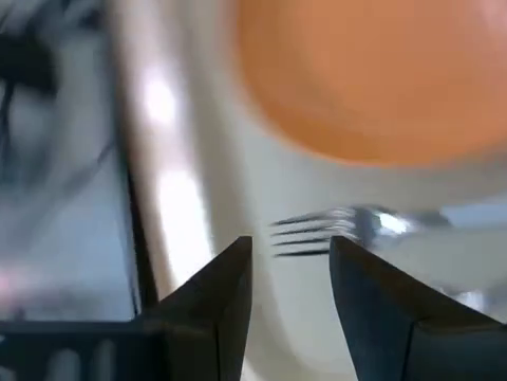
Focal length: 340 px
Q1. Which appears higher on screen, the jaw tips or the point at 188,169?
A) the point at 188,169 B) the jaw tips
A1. A

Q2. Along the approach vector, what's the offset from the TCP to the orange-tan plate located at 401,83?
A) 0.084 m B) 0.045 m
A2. A

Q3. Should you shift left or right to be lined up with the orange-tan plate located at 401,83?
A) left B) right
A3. B

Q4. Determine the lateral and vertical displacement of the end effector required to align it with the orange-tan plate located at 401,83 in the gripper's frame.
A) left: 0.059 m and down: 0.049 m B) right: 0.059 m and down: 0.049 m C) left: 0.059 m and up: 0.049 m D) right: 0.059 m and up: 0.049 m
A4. D

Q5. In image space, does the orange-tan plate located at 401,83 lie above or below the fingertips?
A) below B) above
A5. B

